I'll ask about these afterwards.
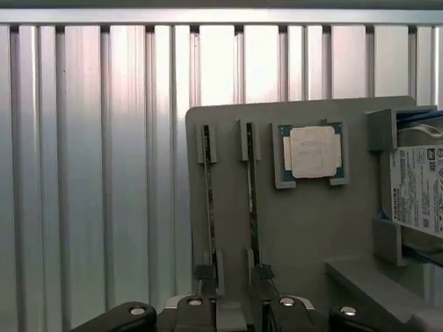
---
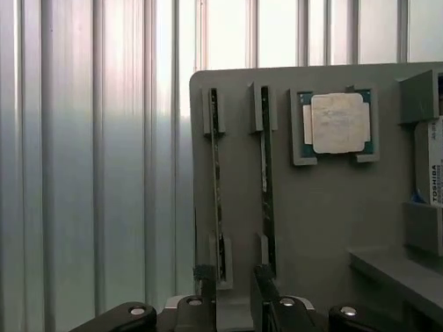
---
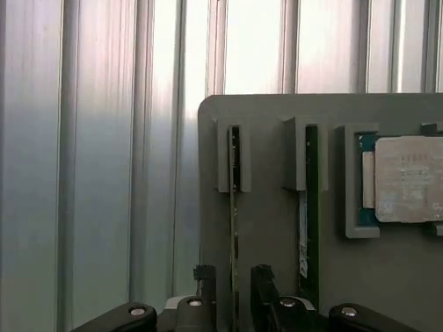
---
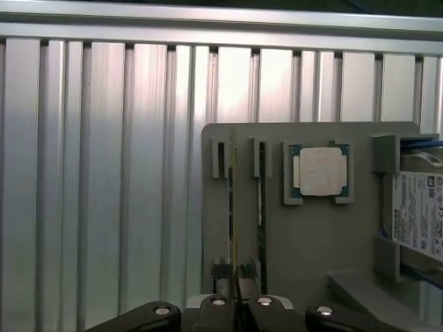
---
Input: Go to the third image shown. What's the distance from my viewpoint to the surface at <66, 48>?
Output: 7.3 inches
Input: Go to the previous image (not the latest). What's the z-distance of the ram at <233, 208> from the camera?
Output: 6.4 inches
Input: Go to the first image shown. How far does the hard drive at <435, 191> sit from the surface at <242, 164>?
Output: 5.7 inches
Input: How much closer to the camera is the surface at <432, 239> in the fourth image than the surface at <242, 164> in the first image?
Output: 2.0 inches
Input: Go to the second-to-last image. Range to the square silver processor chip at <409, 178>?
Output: 6.9 inches
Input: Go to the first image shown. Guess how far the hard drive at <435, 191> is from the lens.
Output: 9.2 inches
